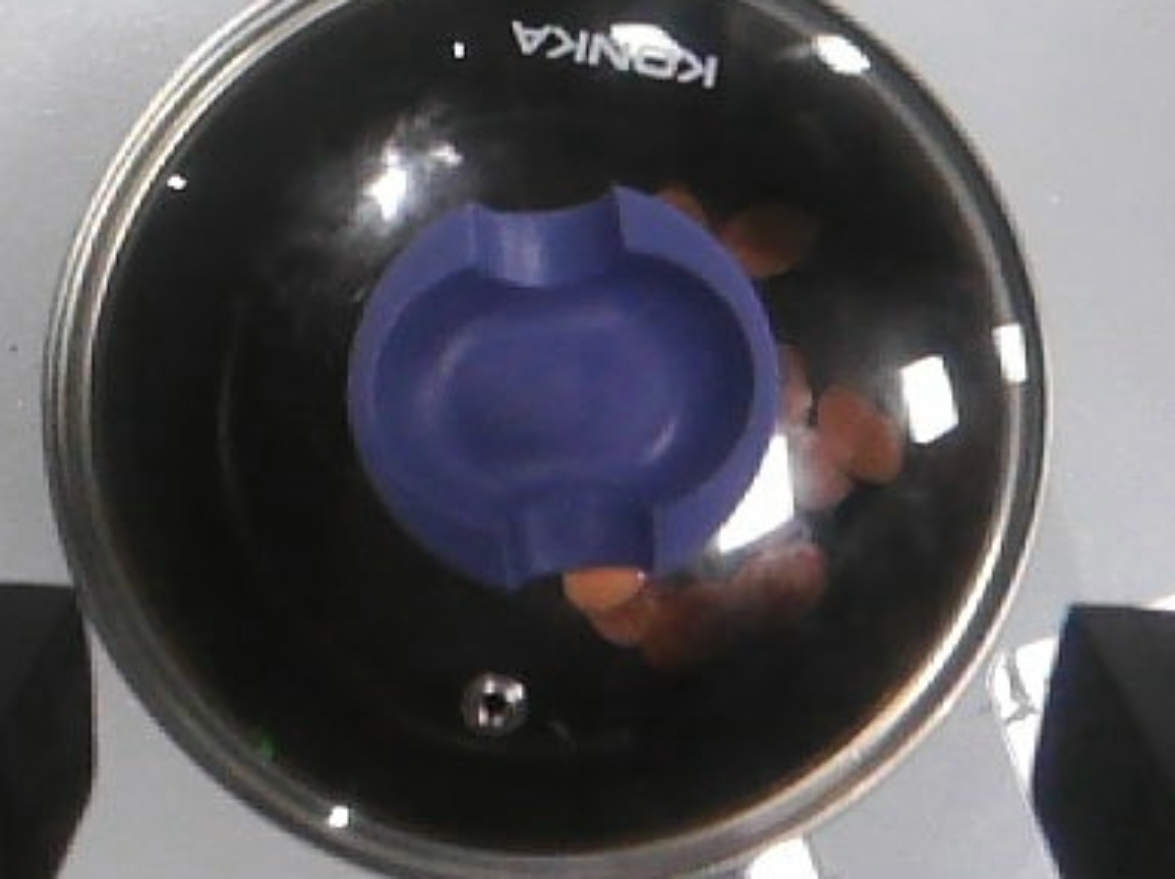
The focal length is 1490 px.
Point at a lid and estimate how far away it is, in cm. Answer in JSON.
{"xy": [541, 395], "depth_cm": 21.3}
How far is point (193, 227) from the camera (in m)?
0.26
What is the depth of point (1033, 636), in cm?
34.4
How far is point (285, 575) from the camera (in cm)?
26.4
